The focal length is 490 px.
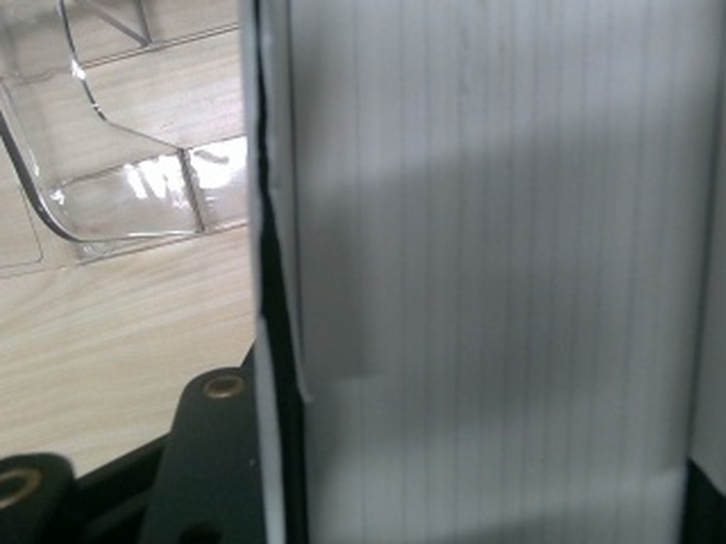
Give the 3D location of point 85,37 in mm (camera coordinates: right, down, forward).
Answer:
(-144, -122, 261)

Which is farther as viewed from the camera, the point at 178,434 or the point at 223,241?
the point at 223,241

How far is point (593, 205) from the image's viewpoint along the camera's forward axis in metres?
0.055

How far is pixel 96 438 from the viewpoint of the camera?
29.3 centimetres

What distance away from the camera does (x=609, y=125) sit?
2.12 inches

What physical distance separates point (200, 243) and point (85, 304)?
0.075m

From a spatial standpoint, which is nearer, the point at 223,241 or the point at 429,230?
the point at 429,230

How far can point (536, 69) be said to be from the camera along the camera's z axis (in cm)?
5.3

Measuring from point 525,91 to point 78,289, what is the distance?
0.951ft

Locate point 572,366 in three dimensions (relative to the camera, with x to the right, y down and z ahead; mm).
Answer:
(25, 11, 58)

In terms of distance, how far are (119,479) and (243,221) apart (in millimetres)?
218

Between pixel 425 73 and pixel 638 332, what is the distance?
0.039 metres

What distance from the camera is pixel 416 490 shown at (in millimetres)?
61

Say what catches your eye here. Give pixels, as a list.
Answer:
- clear holder [110, 171]

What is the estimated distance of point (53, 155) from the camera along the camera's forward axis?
27.1cm

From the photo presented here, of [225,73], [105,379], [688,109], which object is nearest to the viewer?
[688,109]

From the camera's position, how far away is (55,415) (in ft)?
0.959

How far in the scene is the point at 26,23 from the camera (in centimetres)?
26.1
